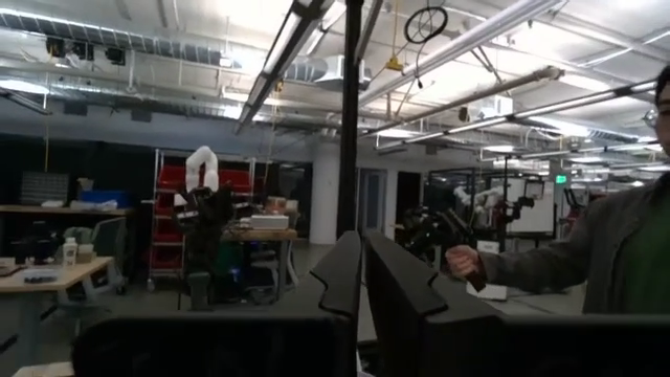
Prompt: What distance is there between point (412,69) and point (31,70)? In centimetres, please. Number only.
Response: 438.3

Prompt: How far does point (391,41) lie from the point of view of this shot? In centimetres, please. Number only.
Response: 359.6

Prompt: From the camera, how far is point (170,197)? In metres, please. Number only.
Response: 4.187

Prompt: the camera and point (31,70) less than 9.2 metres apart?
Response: Yes.

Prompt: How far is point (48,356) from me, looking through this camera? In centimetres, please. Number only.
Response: 245.3

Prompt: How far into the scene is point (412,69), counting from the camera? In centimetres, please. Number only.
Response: 393.3

